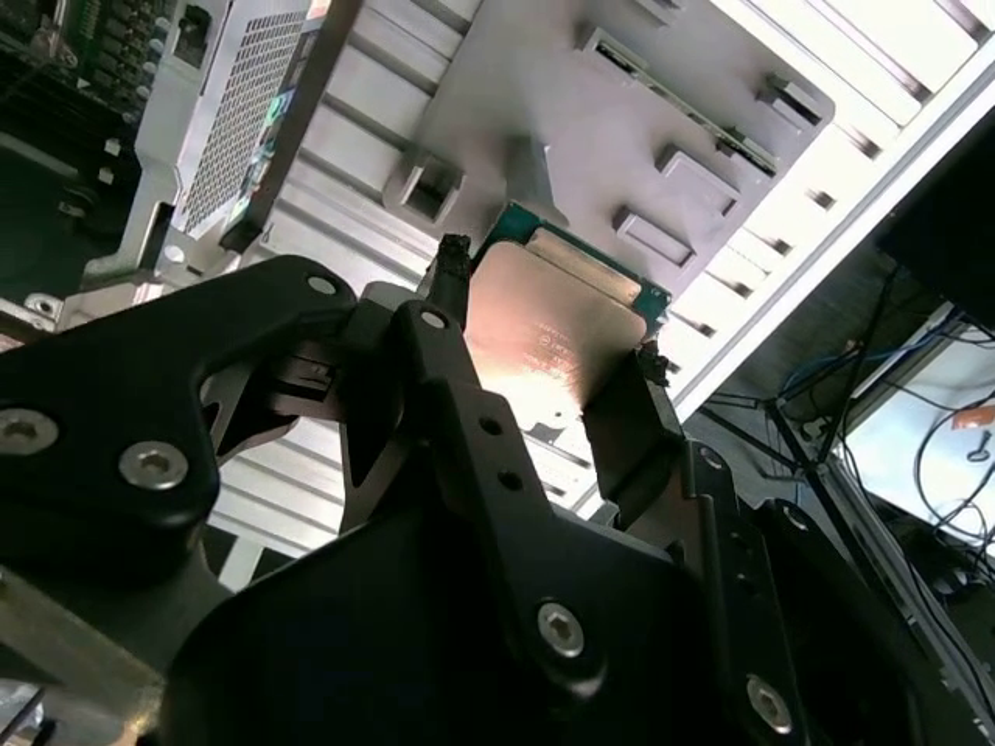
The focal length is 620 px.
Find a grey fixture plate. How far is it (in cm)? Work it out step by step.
Pixel: (627, 154)
Edge pixels: (456, 59), (750, 211)
Size in the image = sqrt((750 - 456)^2 + (211 - 59)^2) = 331 px
Physical size ≈ 21.5 cm
Distance from the camera = focal length * physical size / size in the image = 620 * 21.5 / 331 = 40.3 cm
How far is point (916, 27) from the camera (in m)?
0.36
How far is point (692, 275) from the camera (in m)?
0.44
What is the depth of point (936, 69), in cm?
37.1
